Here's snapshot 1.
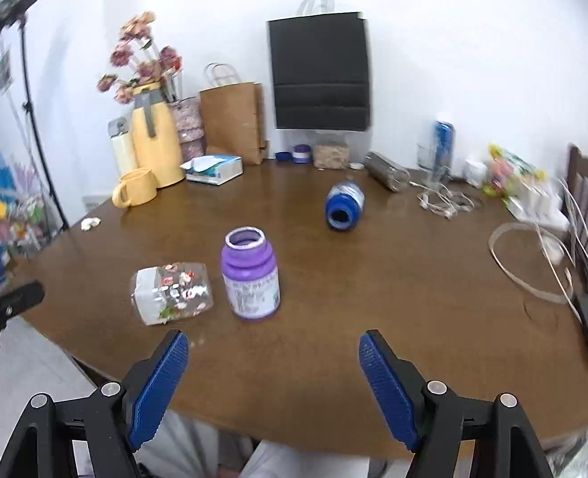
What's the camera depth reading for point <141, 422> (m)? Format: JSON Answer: {"estimate_m": 0.057}
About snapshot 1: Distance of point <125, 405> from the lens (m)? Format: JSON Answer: {"estimate_m": 0.057}
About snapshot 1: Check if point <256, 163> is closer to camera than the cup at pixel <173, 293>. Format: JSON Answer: {"estimate": false}
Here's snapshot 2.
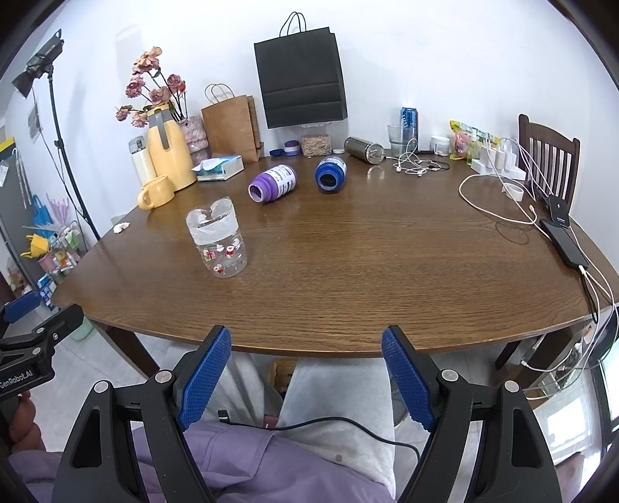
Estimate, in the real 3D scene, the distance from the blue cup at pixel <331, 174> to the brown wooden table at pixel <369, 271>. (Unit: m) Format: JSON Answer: {"estimate_m": 0.254}
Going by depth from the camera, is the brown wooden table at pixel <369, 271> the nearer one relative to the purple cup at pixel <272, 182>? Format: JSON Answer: {"estimate": true}
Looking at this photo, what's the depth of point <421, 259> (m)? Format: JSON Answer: {"estimate_m": 0.295}
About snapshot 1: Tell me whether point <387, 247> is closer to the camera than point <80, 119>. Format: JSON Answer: {"estimate": true}
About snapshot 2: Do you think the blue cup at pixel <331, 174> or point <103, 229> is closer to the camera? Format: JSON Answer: {"estimate": "blue cup at pixel <331, 174>"}
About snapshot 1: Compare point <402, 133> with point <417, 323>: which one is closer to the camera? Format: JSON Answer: {"estimate": "point <417, 323>"}
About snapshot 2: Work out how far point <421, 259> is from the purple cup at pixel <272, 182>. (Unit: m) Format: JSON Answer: {"estimate_m": 0.312}
